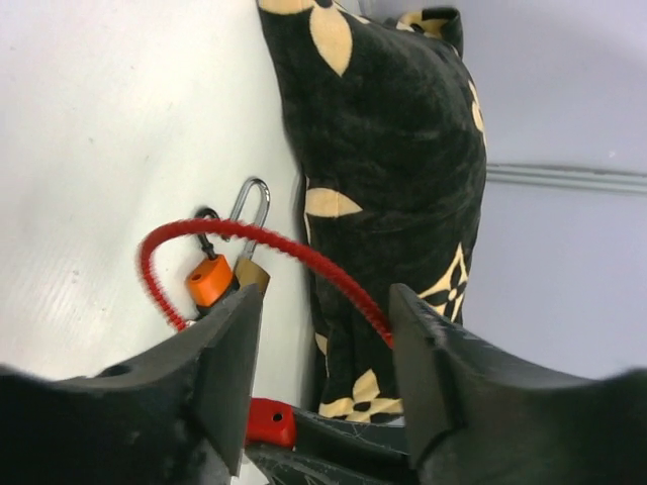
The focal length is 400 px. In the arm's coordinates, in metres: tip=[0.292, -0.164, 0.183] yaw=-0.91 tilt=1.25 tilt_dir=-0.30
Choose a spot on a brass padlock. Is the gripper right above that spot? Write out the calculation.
Brass padlock: pixel (252, 274)
Where the gripper would land: (27, 243)
Offset right in the image ≈ 0.189 m
Offset up in the image ≈ -0.087 m
Image right, in the arm's axes = (cos(yaw), sin(yaw)) = (cos(-0.91), sin(-0.91)) = (0.614, -0.790)
Image up, in the arm's axes = (-sin(yaw), cos(yaw)) = (0.790, 0.614)
Move = offset right × image right + offset up × image up = 0.189 × (0.614, -0.790) + (-0.087) × (0.790, 0.614) = (0.047, -0.203) m
New position = tip + move = (0.292, -0.164) + (0.047, -0.203) = (0.339, -0.367) m
Distance to move = √(0.047² + (-0.203)²) = 0.208 m
Lined up (within 0.02 m)? 0.208 ≥ 0.02, so no
